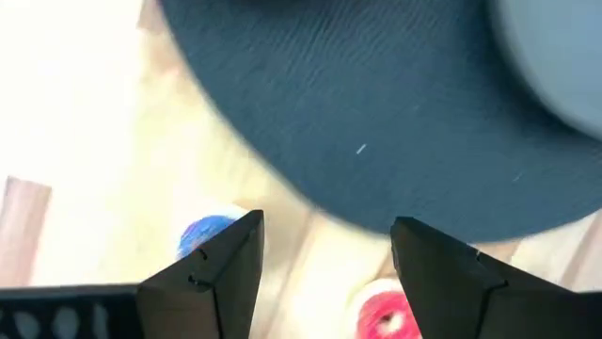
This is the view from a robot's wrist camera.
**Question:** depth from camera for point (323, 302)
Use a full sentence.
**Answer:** As far as I can tell, point (323, 302) is 7.8 inches from the camera.

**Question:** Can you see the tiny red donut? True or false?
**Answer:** True

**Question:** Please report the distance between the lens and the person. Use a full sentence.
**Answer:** I can't answer that: there isn't a person in the photo.

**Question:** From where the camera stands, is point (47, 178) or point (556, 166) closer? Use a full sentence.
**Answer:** Between point (47, 178) and point (556, 166), the one that comes first in depth is point (47, 178).

